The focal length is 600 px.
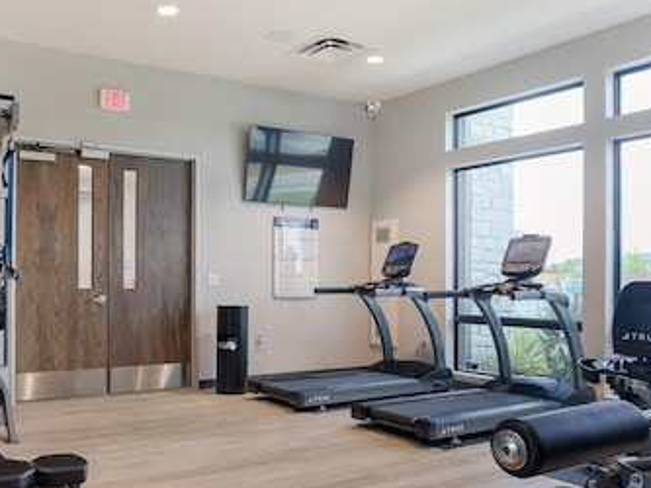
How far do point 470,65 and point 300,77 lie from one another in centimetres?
169

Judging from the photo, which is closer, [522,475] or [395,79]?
[522,475]

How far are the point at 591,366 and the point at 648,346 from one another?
0.39 m

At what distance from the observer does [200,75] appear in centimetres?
627

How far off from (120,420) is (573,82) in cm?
501

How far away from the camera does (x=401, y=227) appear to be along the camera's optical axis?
291 inches

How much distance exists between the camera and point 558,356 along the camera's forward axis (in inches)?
240

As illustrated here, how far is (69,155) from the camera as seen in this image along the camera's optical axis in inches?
214

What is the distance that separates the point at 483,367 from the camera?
6.80 meters

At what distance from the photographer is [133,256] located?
19.0 ft

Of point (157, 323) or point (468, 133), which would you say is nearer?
point (157, 323)

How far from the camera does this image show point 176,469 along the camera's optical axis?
11.3 feet

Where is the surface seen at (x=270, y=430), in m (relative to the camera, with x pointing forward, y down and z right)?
(4.53, 1.42, -0.43)

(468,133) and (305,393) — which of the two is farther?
(468,133)

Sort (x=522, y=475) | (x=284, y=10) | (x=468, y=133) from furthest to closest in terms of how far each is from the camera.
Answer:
(x=468, y=133), (x=284, y=10), (x=522, y=475)

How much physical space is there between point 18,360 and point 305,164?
375 cm

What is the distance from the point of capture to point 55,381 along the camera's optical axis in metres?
5.23

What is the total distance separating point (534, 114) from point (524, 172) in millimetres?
567

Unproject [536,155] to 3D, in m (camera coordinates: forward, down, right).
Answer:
(6.33, -0.84, 1.95)

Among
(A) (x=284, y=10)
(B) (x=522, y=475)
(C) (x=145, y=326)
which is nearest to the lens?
(B) (x=522, y=475)

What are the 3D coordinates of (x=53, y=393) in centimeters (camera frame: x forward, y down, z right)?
(522, 140, -254)

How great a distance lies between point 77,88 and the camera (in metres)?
5.40

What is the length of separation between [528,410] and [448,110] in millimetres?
3386
